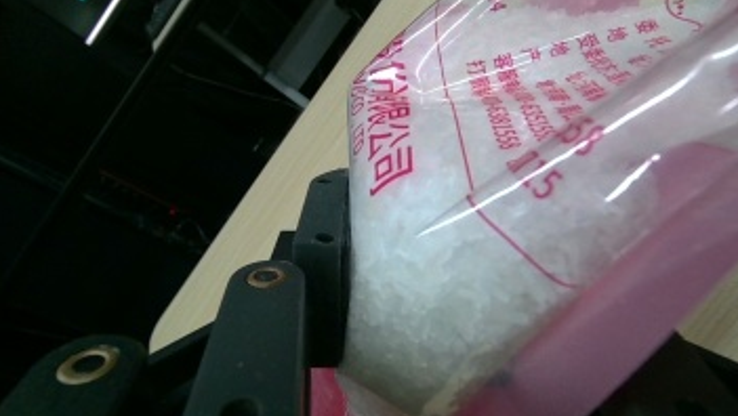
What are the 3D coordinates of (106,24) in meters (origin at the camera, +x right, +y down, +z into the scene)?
(-0.780, -0.546, 1.361)

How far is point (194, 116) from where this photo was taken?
172.7 cm

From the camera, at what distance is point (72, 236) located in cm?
133.4

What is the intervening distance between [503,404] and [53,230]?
1.403 meters

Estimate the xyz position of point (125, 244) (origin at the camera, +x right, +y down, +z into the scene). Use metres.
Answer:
(-0.754, 0.114, 1.418)

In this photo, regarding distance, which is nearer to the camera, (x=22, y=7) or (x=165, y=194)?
(x=22, y=7)

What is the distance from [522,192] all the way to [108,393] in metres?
0.058

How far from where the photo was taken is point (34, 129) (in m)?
1.482

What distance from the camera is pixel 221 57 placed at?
5.608 feet

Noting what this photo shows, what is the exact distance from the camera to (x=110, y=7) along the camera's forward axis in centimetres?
133.5

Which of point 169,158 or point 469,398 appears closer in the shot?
point 469,398

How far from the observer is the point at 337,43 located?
164.9cm

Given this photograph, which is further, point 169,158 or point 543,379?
point 169,158

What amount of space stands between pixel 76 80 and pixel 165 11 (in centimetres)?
47.5

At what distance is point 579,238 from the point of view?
0.056 metres

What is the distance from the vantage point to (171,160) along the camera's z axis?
5.879 ft

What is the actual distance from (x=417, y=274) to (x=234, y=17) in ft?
5.490

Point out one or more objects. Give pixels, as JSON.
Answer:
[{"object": "bag", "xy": [518, 169]}]
